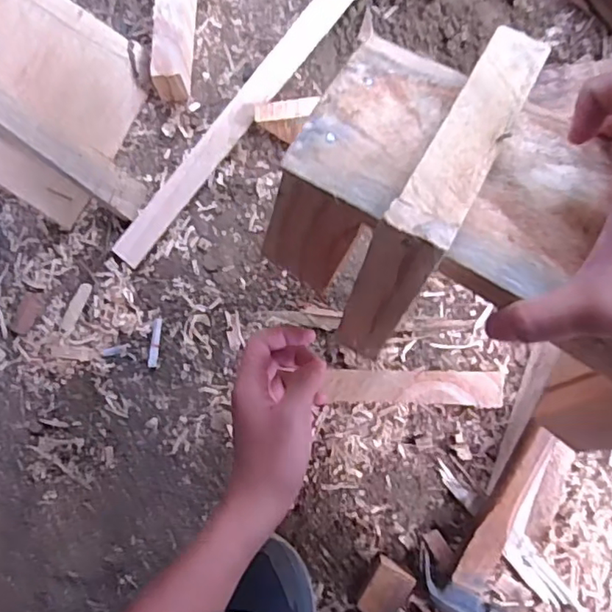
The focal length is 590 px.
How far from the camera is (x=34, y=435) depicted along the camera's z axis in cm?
53.9

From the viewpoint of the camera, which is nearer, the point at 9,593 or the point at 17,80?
the point at 17,80

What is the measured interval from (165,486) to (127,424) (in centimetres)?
7.2

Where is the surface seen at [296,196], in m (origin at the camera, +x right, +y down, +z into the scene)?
(-0.007, -0.063, 0.350)

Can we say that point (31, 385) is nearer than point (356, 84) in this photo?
No

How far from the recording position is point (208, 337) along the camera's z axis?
1.812ft

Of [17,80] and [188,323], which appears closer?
[17,80]

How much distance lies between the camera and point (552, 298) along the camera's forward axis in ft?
0.948

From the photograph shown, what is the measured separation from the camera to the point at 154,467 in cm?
55.0

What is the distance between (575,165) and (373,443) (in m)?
0.296

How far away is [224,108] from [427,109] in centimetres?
27.1

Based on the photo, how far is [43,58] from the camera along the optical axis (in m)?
0.484

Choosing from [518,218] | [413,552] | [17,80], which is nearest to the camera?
[518,218]

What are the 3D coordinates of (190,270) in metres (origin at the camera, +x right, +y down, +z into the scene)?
(-0.113, -0.032, 0.556)

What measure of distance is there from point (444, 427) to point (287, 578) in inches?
7.68

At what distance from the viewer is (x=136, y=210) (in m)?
0.554

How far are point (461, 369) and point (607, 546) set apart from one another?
19.9 centimetres

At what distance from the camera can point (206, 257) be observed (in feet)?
1.822

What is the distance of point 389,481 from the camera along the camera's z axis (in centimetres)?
53.6

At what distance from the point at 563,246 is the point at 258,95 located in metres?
0.338

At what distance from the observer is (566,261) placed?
0.310 metres

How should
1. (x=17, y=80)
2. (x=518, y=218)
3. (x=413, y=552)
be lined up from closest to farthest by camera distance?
(x=518, y=218) → (x=17, y=80) → (x=413, y=552)

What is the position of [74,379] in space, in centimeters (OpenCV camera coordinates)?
(-22.6, 7.3, 54.6)
